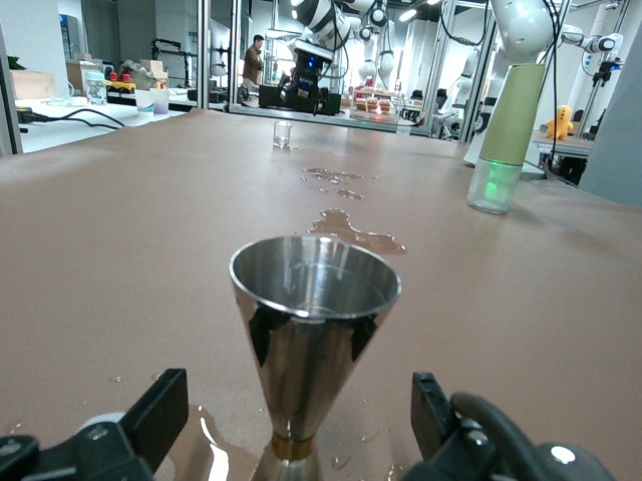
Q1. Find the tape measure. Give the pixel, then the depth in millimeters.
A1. No tape measure in this image

